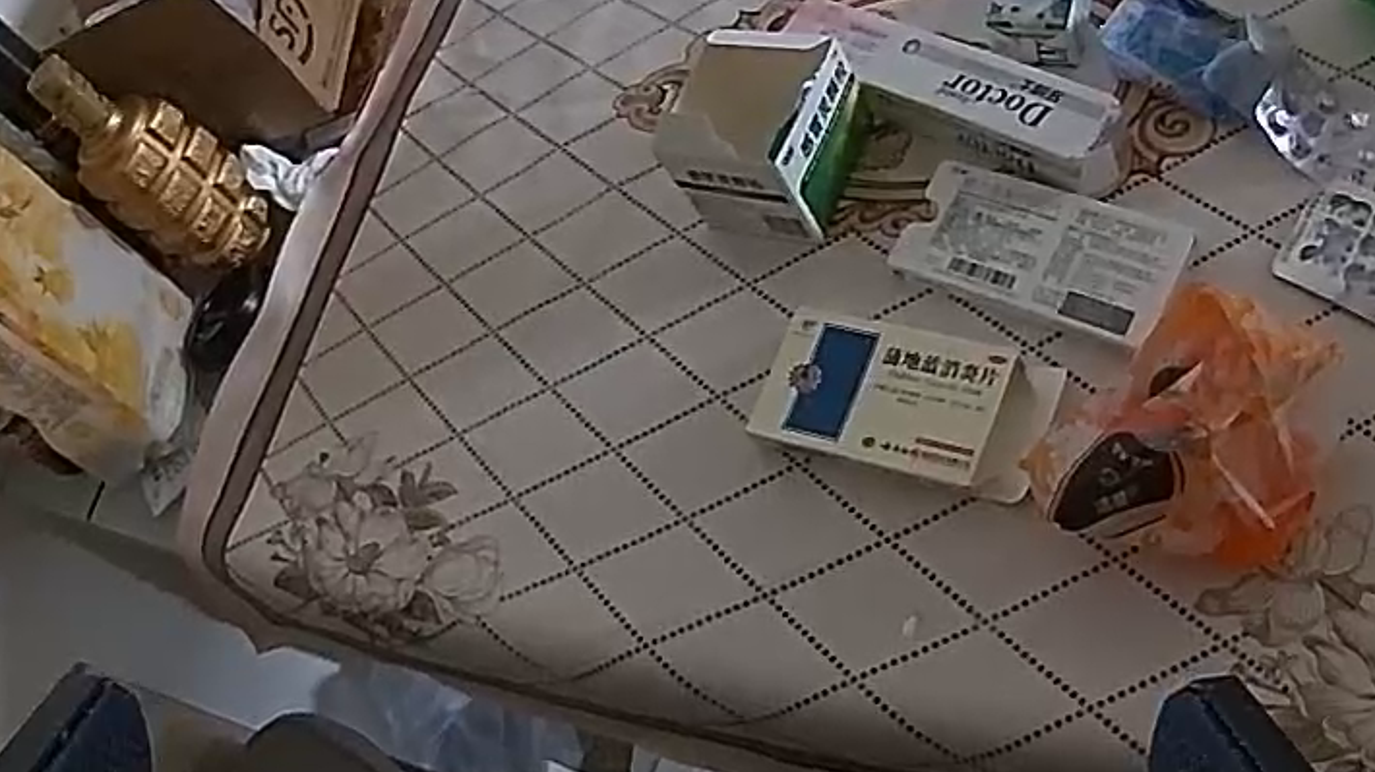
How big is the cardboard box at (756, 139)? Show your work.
Real span ≈ 10.2 cm
Opposite edges: (743, 228), (773, 33)
Span in pixels = √((773 − 743)² + (228 − 33)²) = 197 px
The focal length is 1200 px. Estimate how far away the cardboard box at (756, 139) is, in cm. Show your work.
Distance = focal length × real span / span in pixels = 1200 × 10.2 / 197 = 62.1 cm
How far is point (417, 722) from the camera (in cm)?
116.7
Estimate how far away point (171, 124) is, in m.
0.744
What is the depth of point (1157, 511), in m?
0.438
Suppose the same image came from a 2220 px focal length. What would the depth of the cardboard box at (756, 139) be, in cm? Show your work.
Distance = focal length × real span / span in pixels = 2220 × 10.2 / 197 = 114.9 cm
